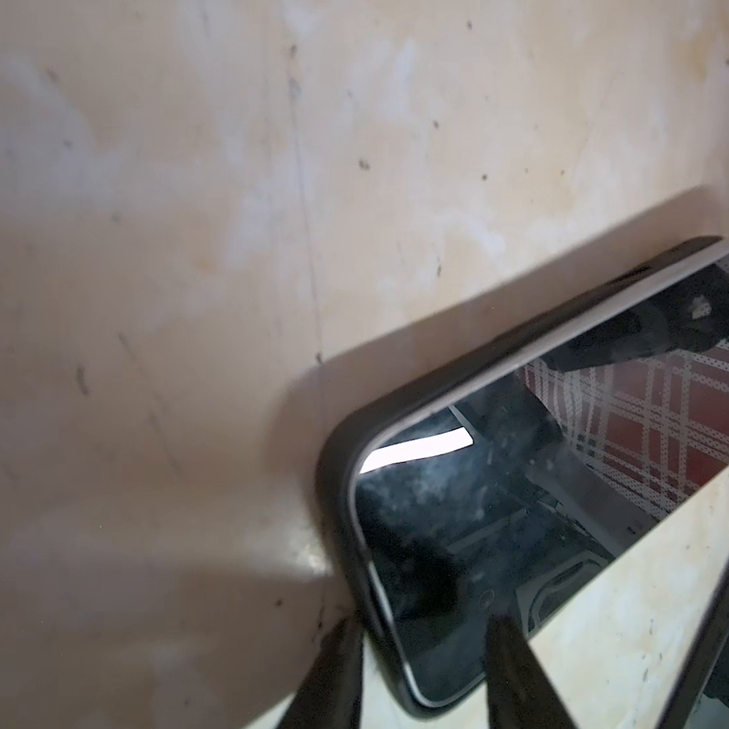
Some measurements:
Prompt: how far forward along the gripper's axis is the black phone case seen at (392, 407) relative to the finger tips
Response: About 1.5 cm.

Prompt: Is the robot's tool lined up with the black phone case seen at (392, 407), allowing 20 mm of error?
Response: No.

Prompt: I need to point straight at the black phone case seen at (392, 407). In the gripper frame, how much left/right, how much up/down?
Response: 0.5 cm left, 4.6 cm up.

